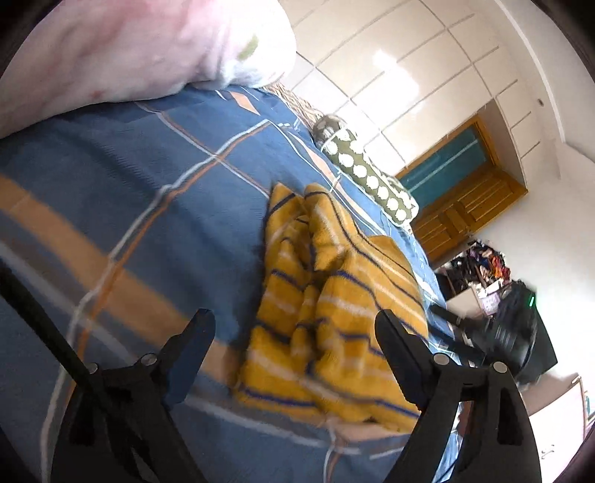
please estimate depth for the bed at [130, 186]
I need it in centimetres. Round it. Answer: Around 12 centimetres.
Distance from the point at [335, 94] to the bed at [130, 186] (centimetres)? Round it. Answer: About 202 centimetres, straight-line.
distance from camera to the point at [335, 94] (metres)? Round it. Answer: Roughly 1.61 metres.
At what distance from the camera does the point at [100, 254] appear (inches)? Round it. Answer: About 4 inches from the camera.
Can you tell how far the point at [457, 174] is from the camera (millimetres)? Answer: About 2558 millimetres.
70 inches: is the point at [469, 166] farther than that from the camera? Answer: yes
